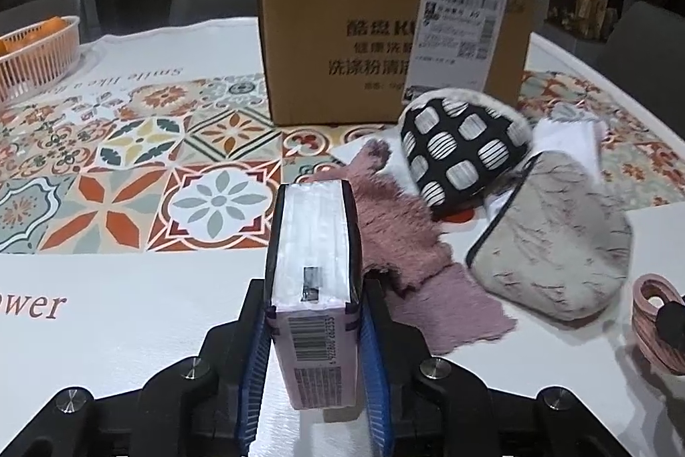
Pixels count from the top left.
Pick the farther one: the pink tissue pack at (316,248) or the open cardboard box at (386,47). open cardboard box
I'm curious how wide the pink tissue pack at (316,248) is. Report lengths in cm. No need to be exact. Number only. 2
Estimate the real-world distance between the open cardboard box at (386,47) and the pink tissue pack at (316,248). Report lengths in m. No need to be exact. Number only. 0.25
